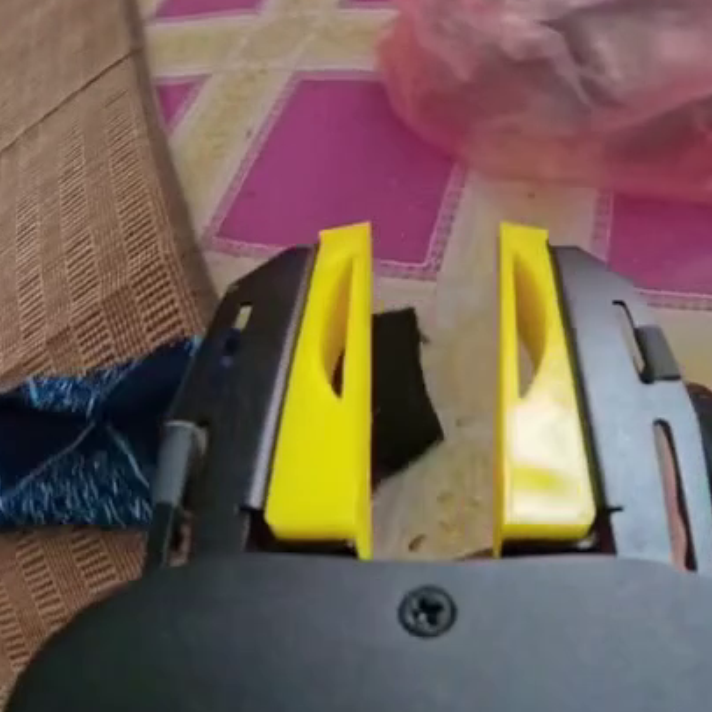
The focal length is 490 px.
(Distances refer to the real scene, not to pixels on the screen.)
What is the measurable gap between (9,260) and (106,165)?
0.143m

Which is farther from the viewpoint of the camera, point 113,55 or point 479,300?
point 113,55

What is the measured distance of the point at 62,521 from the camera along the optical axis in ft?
1.128

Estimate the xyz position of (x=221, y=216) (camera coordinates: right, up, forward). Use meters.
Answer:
(-0.111, 0.108, 0.388)

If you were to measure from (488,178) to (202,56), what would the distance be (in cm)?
35.3

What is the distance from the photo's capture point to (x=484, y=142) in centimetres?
32.8

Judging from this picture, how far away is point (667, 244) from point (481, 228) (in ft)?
0.439

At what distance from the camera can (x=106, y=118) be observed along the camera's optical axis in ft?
1.515

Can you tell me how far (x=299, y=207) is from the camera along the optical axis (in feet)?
1.230

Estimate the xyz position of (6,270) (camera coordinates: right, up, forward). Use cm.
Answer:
(-35.9, 6.3, 44.1)

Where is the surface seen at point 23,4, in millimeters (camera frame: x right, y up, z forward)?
(-665, 590, 668)

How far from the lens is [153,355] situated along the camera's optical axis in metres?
0.356

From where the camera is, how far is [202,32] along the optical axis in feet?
1.569

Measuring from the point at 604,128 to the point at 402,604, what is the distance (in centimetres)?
33.7

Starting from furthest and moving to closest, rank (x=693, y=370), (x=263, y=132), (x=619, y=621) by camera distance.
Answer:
(x=263, y=132)
(x=693, y=370)
(x=619, y=621)

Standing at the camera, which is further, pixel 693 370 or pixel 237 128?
pixel 237 128

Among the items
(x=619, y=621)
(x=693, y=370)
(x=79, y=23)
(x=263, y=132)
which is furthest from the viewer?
(x=79, y=23)

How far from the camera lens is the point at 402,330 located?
327mm

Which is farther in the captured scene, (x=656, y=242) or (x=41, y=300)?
(x=41, y=300)

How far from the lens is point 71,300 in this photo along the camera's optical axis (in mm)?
399

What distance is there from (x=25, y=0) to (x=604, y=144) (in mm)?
1028

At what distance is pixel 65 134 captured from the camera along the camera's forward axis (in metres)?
0.479

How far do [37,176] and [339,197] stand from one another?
36.4cm
